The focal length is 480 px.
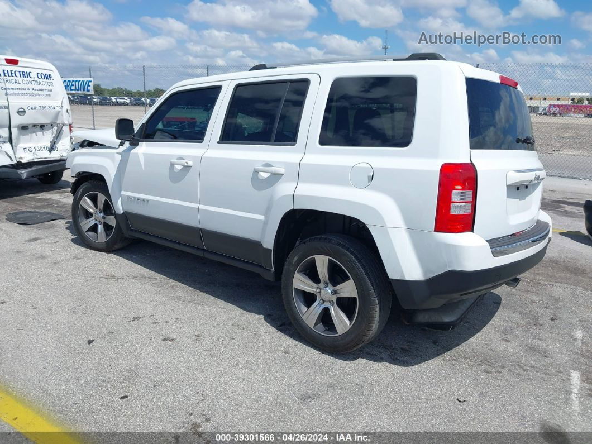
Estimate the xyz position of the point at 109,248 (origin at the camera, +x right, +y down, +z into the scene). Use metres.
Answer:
(-2.11, 0.30, 5.39)

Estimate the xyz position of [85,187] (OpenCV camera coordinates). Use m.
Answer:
(-2.36, -0.38, 5.35)

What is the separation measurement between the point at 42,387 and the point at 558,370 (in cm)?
332

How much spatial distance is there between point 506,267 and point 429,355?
0.85 metres

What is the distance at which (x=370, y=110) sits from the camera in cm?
314

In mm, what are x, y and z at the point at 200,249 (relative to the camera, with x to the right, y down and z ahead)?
(-852, 245, 4273)

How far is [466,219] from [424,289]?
19.4 inches

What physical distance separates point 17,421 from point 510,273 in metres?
3.03

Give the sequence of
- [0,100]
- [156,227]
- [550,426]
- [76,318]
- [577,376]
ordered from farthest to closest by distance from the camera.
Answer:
[0,100]
[156,227]
[76,318]
[577,376]
[550,426]

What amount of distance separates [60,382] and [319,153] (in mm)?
2216

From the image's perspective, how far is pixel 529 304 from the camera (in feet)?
14.1

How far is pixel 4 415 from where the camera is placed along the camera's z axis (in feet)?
8.70

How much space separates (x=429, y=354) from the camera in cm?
341

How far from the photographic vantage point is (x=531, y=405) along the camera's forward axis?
282 cm

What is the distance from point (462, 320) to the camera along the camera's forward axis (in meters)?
3.30

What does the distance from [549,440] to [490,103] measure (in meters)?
2.01

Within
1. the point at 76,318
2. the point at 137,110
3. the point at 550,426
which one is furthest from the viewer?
the point at 137,110

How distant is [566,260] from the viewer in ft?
18.3

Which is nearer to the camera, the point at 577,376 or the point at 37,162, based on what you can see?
the point at 577,376

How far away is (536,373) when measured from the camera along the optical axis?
125 inches

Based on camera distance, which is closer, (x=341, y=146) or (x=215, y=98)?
(x=341, y=146)

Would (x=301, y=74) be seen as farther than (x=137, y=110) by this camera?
No

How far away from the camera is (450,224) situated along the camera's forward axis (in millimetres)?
2791
